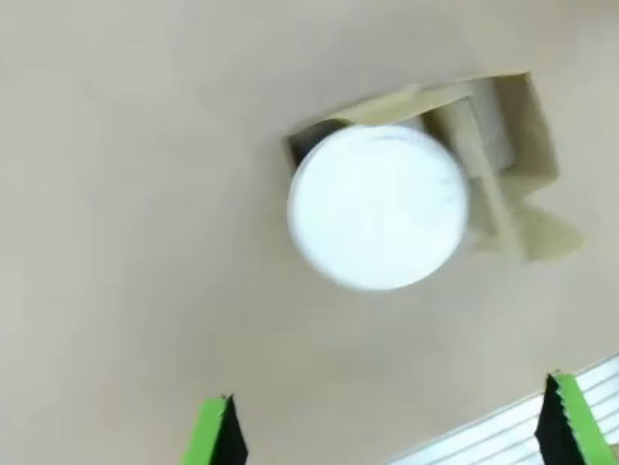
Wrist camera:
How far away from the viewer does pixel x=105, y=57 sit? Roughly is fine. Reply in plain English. Judging by eye, pixel x=105, y=57 is 42 centimeters from the camera.
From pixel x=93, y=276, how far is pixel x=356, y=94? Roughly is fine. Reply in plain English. Pixel x=93, y=276 and pixel x=356, y=94 sit about 28 centimeters from each other.
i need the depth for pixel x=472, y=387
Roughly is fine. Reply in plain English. The camera sees pixel x=472, y=387 at a depth of 49 centimeters.
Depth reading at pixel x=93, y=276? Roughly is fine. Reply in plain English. The z-distance from the camera to pixel x=93, y=276 is 46 centimeters.
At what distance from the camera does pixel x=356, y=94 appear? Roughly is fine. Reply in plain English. The distance from the camera to pixel x=356, y=94 comes out to 43 centimeters.
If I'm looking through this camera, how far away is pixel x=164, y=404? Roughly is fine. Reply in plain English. The camera depth at pixel x=164, y=404 is 49 centimeters.
